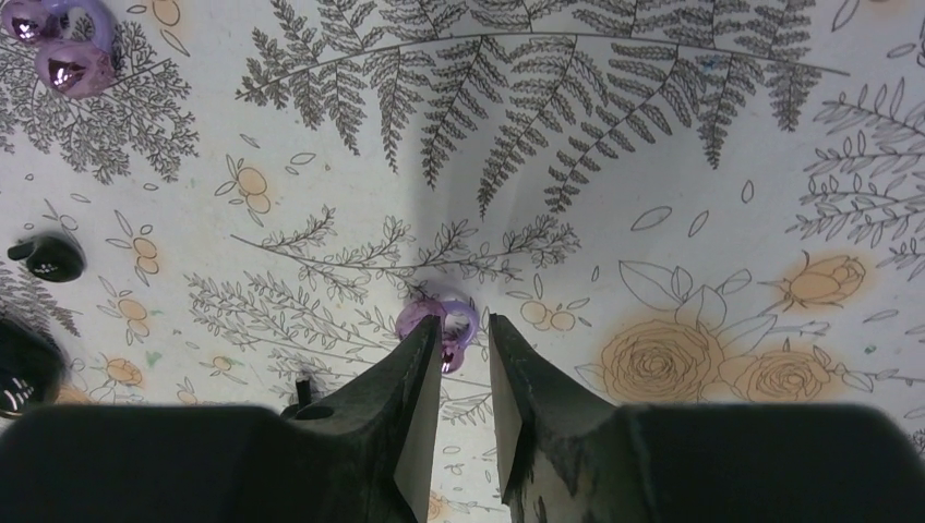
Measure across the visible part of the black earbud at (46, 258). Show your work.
Real size ≈ 1.7 cm
Edges: (46, 235), (46, 280)
Apparent size = 280 - 235 = 45 px
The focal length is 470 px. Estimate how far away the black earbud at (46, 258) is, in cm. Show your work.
Depth = focal length × real size / apparent size = 470 × 1.7 / 45 = 17.8 cm
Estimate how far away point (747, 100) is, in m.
0.12
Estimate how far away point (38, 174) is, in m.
0.17
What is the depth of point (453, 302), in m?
0.17
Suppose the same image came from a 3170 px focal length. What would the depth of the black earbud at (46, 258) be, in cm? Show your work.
Depth = focal length × real size / apparent size = 3170 × 1.7 / 45 = 119.8 cm
